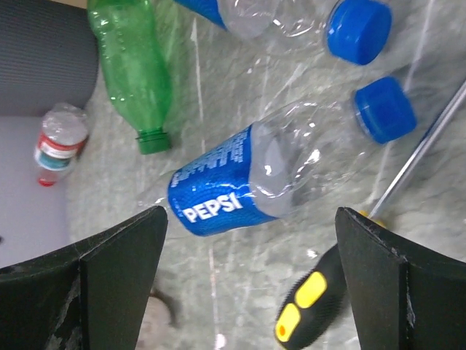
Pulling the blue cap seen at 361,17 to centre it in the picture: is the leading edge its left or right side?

left

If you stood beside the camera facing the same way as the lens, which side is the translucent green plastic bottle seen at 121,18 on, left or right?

left

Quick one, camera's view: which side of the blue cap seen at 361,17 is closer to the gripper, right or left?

left

